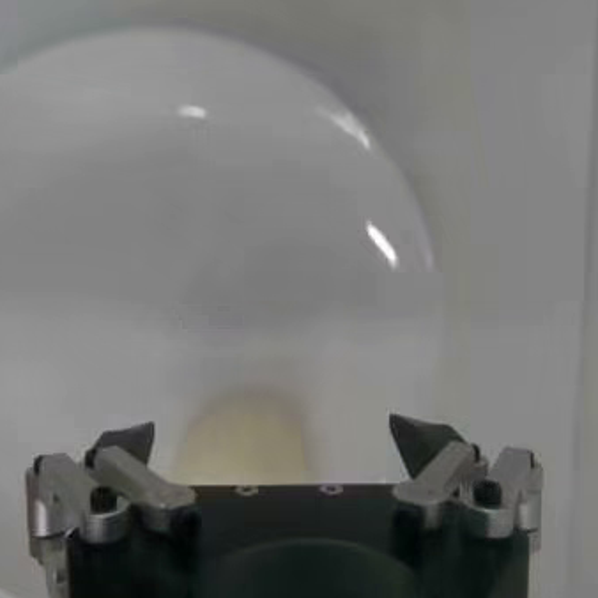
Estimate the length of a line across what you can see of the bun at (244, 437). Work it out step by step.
Real span ≈ 7.3 cm
Edges: (184, 437), (305, 437)
Span in the image = 305 - 184 = 121 px
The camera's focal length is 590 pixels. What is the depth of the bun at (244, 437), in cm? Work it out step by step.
Depth = focal length · real span / span in the image = 590 · 7.3 / 121 = 35.6 cm
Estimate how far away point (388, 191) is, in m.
0.34
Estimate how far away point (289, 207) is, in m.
0.34
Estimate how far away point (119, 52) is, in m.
0.29
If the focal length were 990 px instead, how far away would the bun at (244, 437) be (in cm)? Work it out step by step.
Depth = focal length · real span / span in the image = 990 · 7.3 / 121 = 59.7 cm
